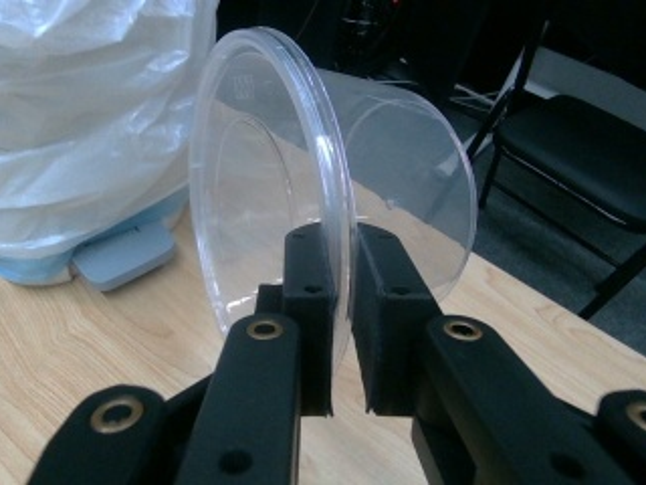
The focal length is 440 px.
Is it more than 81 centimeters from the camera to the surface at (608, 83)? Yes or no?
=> Yes.
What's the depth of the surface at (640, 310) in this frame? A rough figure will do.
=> Approximately 129 centimeters.
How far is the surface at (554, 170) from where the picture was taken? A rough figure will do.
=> Approximately 92 centimeters.
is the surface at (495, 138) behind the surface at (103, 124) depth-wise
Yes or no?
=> Yes.
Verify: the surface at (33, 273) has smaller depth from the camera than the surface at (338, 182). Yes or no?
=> No.
